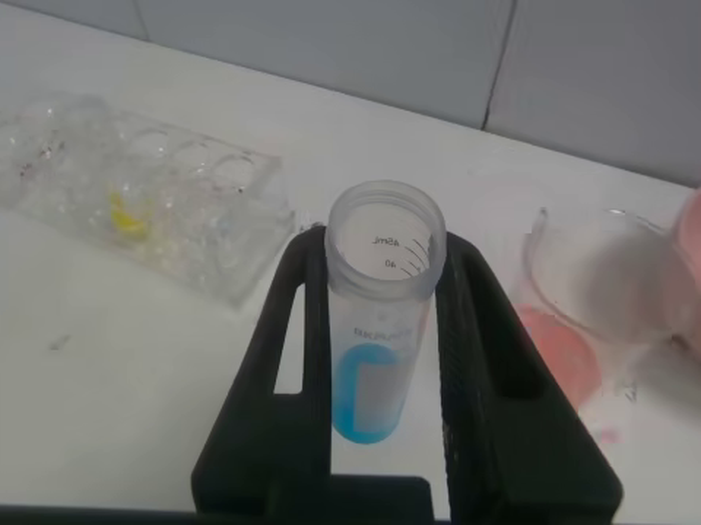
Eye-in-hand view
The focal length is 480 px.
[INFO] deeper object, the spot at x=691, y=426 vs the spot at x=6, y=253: spot at x=6, y=253
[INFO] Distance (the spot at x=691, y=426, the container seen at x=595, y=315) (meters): 0.084
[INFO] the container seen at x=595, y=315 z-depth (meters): 0.328
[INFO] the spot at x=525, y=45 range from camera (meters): 0.375
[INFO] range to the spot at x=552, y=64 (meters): 0.377
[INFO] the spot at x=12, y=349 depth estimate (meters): 0.317
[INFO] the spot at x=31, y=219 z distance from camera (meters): 0.387
